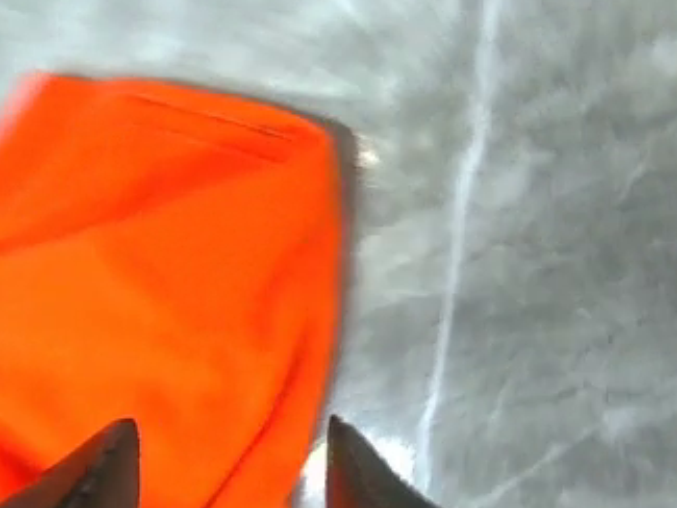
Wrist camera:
- How far does the point at x=111, y=452 lie from the point of view of this shot (centimetres)? A rough figure will do.
- 12cm
- Need depth of the point at x=636, y=113 from the camera. Give it in centimetres. A rough figure will do.
- 18cm
- How far do you reckon the point at x=478, y=502 is from the point at x=669, y=352 (centimetres)? A rough figure will do.
- 6cm
- What is the depth value of the point at x=392, y=284 (centimetres)? A rough figure will do.
- 20cm
- For the point at x=669, y=352 and the point at x=382, y=477, which is farther from the camera?
- the point at x=669, y=352
- If I drew a straight line from the point at x=382, y=477 to the point at x=636, y=113, how long would it be (centimetres)? A rough figure will do.
- 11cm
- Work out how far the point at x=478, y=502 is from the camera's viewpoint. Give it in centimetres. A rough figure will do.
- 20cm
